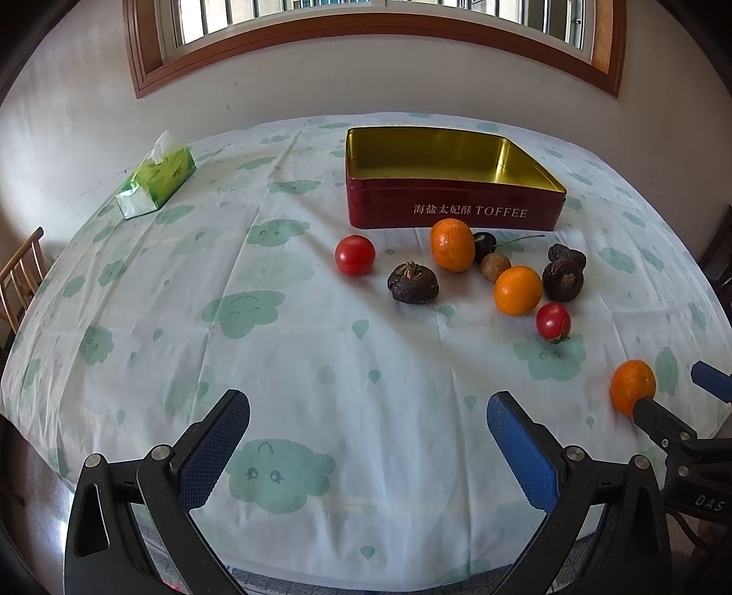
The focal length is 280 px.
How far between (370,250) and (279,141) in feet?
1.299

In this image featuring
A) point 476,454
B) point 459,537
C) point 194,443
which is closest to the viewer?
point 194,443

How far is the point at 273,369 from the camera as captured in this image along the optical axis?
0.565 ft

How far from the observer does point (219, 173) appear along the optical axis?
37.5cm

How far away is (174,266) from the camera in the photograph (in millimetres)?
240

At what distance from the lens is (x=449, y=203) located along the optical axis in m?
0.235

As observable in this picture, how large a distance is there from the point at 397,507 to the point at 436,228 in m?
0.187

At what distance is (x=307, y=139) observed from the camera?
0.438 m

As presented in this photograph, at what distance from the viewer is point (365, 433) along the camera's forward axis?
147 millimetres

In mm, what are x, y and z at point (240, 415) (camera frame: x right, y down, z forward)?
(-51, 42, 98)

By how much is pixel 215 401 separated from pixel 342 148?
403 millimetres

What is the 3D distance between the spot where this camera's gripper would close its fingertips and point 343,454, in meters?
0.047

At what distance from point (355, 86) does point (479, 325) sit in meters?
0.715

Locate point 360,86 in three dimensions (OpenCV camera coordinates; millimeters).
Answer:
(-20, -586, 569)

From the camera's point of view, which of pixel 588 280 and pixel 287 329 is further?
pixel 588 280

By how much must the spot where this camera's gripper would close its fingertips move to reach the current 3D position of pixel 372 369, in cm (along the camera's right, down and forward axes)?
(0.3, 0.1, 4.0)

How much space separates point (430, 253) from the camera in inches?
9.24

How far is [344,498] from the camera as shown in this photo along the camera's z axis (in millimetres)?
124

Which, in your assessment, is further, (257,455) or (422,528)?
(257,455)

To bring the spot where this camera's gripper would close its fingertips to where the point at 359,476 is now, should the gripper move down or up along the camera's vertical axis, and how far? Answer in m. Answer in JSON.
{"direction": "down", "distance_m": 0.054}

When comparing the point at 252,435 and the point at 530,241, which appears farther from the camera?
the point at 530,241

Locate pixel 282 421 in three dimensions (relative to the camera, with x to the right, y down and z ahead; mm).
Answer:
(-50, 66, 151)

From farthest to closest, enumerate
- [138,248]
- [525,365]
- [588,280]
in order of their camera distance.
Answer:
1. [138,248]
2. [588,280]
3. [525,365]

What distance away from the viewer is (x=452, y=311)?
0.197m

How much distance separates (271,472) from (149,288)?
0.220 meters

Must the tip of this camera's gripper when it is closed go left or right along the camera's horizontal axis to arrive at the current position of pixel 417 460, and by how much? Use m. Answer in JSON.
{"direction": "right", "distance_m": 0.027}

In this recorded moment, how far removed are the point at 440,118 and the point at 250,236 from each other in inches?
20.59
